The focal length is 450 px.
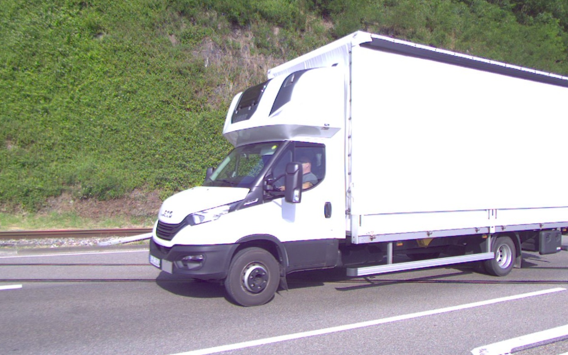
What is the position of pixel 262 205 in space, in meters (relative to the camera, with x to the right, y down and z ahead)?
(-0.29, 0.36, 5.95)

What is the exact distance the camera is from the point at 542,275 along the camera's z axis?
329 inches

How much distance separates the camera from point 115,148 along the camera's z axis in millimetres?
19518

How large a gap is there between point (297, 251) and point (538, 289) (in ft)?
13.2

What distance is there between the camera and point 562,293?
697 cm

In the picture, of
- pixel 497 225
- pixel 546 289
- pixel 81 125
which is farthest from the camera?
pixel 81 125

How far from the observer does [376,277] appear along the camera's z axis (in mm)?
7900

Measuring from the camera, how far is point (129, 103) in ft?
71.1

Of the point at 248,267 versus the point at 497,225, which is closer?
the point at 248,267

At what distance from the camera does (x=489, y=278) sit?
26.5 ft

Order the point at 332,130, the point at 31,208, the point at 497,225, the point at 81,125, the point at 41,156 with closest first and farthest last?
the point at 332,130 → the point at 497,225 → the point at 31,208 → the point at 41,156 → the point at 81,125

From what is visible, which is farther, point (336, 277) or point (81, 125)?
point (81, 125)

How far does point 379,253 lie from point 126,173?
13.8 m

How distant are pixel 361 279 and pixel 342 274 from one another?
391 mm

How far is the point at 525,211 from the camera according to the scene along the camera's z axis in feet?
27.4

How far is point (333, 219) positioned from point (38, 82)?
66.2 ft

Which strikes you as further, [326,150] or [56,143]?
[56,143]

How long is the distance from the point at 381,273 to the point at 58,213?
494 inches

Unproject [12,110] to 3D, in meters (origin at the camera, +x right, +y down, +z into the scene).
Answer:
(-11.87, -2.82, 19.19)

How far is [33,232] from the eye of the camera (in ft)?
44.1

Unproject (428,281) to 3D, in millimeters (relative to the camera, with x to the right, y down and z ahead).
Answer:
(2403, 1665, 7487)

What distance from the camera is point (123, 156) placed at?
19299 mm

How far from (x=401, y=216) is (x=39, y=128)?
17.8 meters
